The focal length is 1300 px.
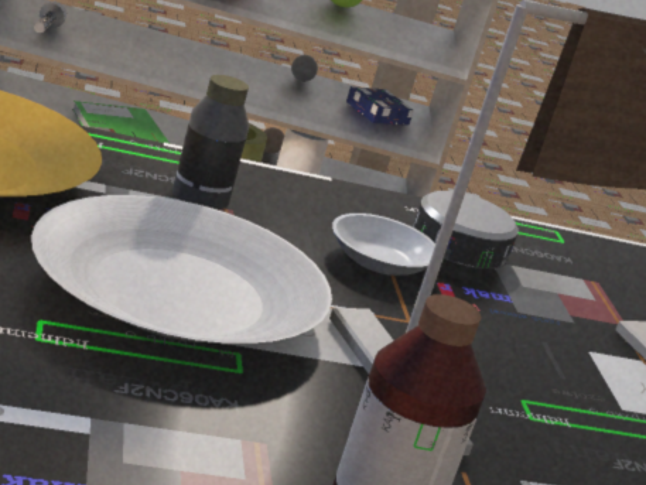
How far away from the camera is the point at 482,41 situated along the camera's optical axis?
183.9cm

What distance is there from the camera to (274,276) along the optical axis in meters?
0.919

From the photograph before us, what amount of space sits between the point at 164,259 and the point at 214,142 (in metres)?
0.124

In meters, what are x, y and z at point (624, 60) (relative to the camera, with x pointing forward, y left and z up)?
(0.780, -0.183, 0.111)

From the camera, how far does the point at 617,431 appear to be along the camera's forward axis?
0.870m

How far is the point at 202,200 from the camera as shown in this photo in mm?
1016

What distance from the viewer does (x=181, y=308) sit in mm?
856

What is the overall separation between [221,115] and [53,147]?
0.136 metres

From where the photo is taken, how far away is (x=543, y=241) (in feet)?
3.794

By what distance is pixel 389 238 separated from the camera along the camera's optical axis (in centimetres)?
104.4

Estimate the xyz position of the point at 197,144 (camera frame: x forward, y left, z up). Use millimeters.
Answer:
(1001, 96, 74)

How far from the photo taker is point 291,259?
0.930 metres

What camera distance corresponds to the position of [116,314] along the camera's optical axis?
79.7cm

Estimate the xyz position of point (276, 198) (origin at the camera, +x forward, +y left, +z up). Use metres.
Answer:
(1.077, 0.038, 0.036)
